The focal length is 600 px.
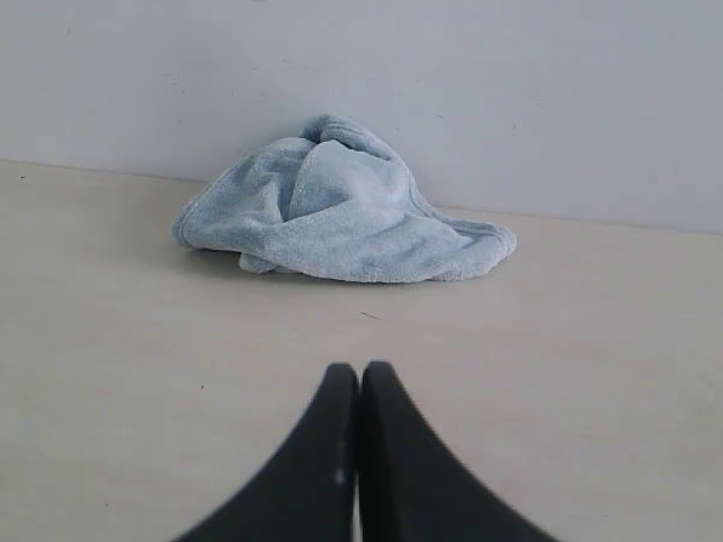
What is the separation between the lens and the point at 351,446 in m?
0.088

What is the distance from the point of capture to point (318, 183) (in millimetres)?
556

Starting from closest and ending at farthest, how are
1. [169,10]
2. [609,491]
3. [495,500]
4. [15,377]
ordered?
1. [495,500]
2. [609,491]
3. [15,377]
4. [169,10]

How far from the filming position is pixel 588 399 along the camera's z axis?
413 millimetres

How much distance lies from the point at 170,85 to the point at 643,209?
0.549 meters

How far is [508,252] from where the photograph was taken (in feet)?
1.937

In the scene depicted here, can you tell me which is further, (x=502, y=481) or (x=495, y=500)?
(x=502, y=481)

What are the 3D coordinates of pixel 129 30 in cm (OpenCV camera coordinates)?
(-26.3, -27.2, 67.3)

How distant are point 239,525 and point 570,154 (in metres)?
0.625

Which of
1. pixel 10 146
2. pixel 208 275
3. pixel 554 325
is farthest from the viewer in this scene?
pixel 10 146

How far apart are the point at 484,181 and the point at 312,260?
0.245 metres

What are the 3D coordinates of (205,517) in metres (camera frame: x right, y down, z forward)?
(-0.084, 0.133, 0.332)

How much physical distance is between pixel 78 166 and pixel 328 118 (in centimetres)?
35.8

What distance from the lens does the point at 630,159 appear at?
61.4cm

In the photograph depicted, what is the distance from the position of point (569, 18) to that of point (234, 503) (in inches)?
23.29

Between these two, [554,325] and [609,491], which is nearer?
[609,491]

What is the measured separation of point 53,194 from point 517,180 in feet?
1.763

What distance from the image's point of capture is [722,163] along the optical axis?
59.4cm

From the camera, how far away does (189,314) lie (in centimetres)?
49.5

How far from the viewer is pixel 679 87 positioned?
0.566 metres

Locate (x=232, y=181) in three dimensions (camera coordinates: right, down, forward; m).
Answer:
(-0.131, -0.091, 0.606)

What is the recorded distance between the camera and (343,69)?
2.089 ft

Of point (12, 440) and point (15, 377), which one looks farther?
point (15, 377)
